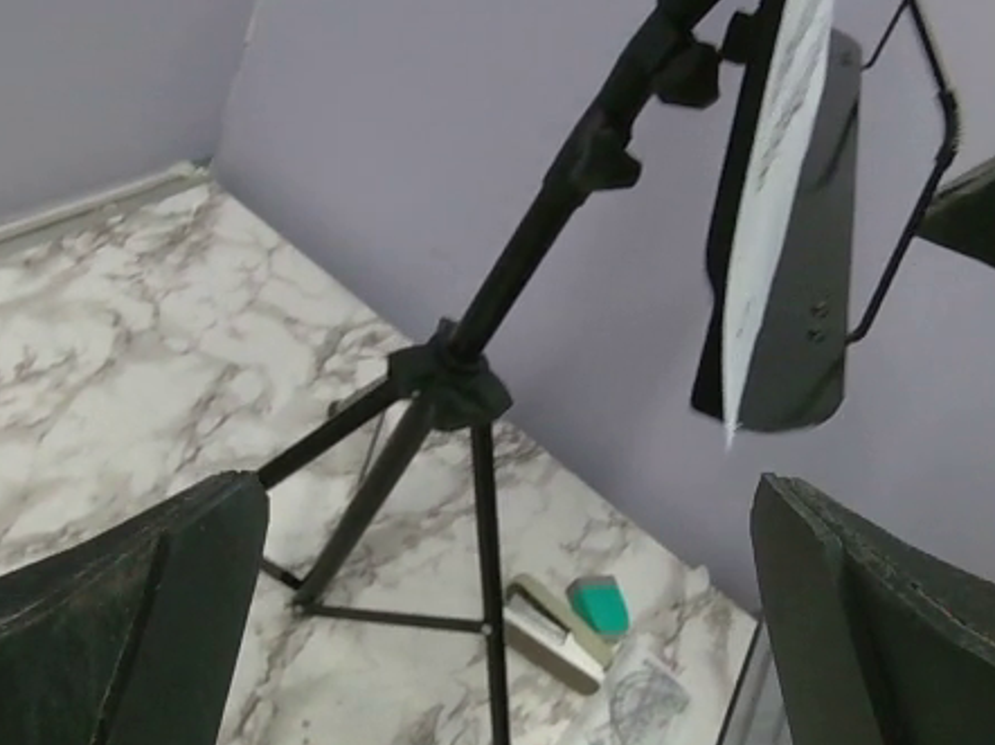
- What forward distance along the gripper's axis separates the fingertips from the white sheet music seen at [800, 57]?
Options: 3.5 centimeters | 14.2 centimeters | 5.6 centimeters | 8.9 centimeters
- 8.9 centimeters
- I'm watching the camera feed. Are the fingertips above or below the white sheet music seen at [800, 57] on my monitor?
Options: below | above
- below
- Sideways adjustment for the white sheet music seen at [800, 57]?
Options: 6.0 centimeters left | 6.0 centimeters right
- 6.0 centimeters right
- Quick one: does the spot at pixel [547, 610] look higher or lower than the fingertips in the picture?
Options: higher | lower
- lower
